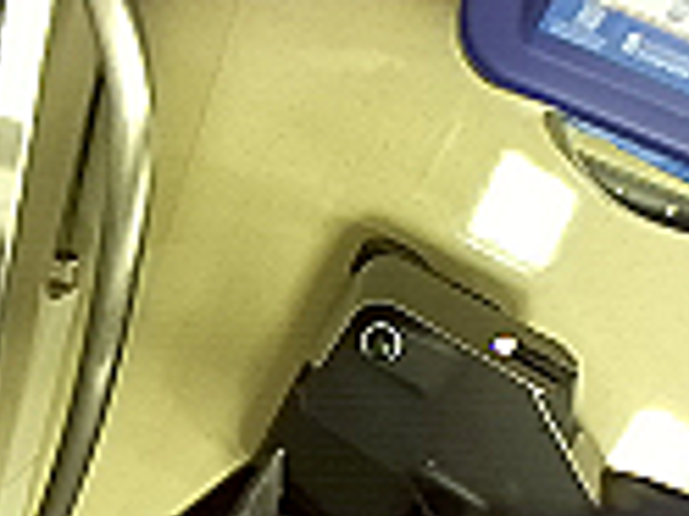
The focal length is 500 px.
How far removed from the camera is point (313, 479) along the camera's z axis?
0.806 meters

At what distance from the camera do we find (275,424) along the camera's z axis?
83.1 centimetres

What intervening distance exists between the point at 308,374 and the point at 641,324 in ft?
1.933

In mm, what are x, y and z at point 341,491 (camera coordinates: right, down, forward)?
(-4, 369, 789)

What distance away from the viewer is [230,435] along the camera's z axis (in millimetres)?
1118

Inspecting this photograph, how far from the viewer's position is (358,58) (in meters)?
0.832

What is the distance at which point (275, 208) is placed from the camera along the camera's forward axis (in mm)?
933

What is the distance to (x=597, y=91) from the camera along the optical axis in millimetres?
190

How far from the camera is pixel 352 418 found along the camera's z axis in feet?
2.325

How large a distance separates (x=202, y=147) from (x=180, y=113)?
69 millimetres

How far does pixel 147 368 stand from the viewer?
3.627 ft

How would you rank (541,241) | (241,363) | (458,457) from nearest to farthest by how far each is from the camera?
(458,457) < (541,241) < (241,363)

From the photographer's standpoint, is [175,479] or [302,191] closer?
[302,191]

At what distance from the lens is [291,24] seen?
32.96 inches

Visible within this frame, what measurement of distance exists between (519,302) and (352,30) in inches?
21.62

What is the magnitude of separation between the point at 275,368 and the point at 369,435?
0.378 metres

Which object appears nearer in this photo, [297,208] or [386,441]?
[386,441]

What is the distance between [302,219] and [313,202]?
39mm

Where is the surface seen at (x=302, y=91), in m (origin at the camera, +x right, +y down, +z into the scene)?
(-0.071, -0.286, 0.864)

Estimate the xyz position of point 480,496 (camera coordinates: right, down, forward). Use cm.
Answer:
(18.4, 32.4, 67.1)

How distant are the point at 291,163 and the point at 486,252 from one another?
38.0 centimetres

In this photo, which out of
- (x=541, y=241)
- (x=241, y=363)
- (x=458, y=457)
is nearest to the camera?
(x=458, y=457)

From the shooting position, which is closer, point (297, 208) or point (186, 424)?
point (297, 208)
